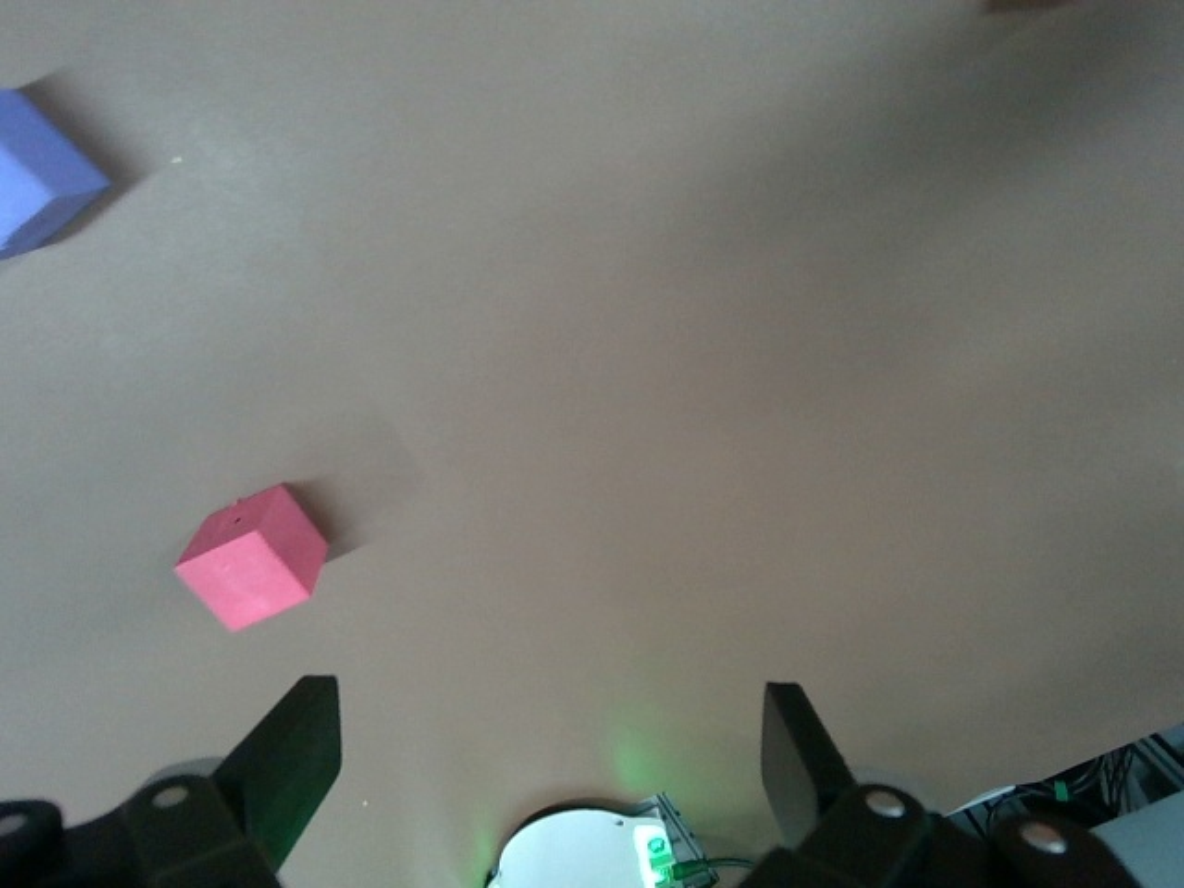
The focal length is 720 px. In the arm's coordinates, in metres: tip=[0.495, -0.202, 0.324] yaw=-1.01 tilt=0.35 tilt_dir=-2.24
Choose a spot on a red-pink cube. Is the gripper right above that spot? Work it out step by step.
Red-pink cube: at (252, 557)
Going straight down, the gripper lands at: (516, 340)
Offset right in the picture: about -0.173 m
Offset up in the picture: about -0.116 m
Picture right, in the arm's axes = (cos(yaw), sin(yaw)) = (cos(-1.01), sin(-1.01)) = (0.532, -0.847)
Picture up, in the arm's axes = (-sin(yaw), cos(yaw)) = (0.847, 0.532)
Move = offset right * picture right + offset up * picture up = -0.173 * (0.532, -0.847) + (-0.116) * (0.847, 0.532) = (-0.190, 0.085) m
Target = tip + move = (0.495, -0.202) + (-0.190, 0.085) = (0.305, -0.117) m
Length of the move = sqrt((-0.190)^2 + 0.085^2) = 0.208 m
Lined up (within 0.02 m)? 0.208 >= 0.02, so no
